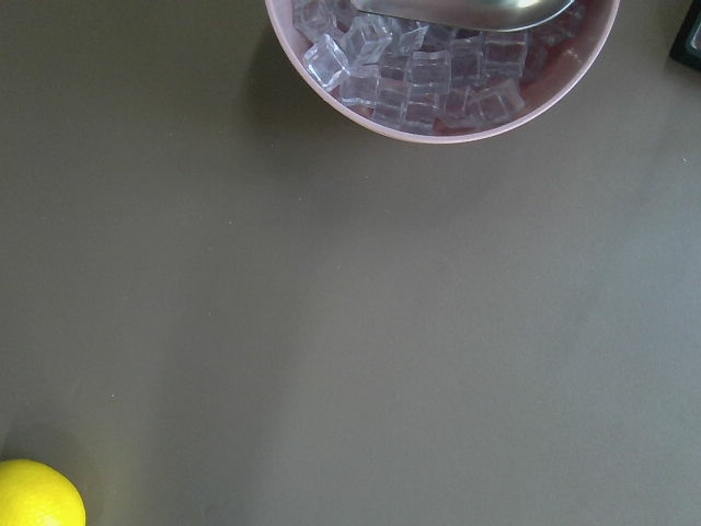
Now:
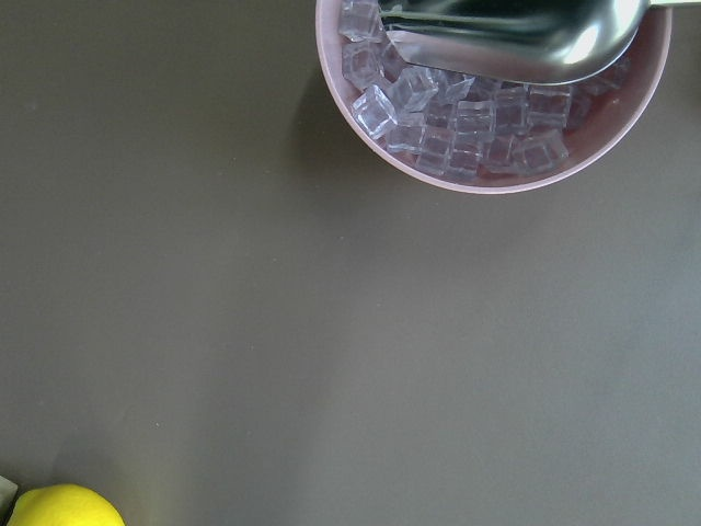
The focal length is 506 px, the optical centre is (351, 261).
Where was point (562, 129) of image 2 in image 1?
[518, 79]
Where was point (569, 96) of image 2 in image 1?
[524, 45]
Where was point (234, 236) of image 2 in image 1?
[188, 199]
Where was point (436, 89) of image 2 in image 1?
[390, 38]
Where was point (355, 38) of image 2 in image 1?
out of view
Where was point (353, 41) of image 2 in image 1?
out of view
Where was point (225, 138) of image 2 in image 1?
[175, 97]
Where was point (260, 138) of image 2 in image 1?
[212, 97]
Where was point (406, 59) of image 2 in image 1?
[358, 7]
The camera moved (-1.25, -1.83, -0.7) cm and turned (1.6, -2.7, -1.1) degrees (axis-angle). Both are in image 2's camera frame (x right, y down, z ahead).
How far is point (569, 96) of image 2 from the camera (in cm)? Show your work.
Match in image 1: (524, 45)
Lens distortion: small
With the camera's turn undone = (524, 45) rotated by (-1.6, 2.7, 1.1) degrees = (553, 61)
Disparity in y = 61 - 96 = -35 px
Pixels from centre = 61 - 261 = -200 px
Depth = (focal length * move down - pixels from centre * move ahead) / disparity = (506 * (-1.83) - (-200) * (-0.7)) / (-35) = (-925.98 - 140) / (-35) = -1065.98 / (-35) = 30.5 cm
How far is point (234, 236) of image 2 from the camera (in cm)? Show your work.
Match in image 1: (188, 199)
Lens distortion: small
With the camera's turn undone = (188, 199) rotated by (-1.6, 2.7, 1.1) degrees = (215, 211)
Disparity in y = 211 - 236 = -25 px
Pixels from centre = 211 - 261 = -50 px
Depth = (focal length * move down - pixels from centre * move ahead) / disparity = (506 * (-1.83) - (-50) * (-0.7)) / (-25) = (-925.98 - 35) / (-25) = -960.98 / (-25) = 38.4 cm
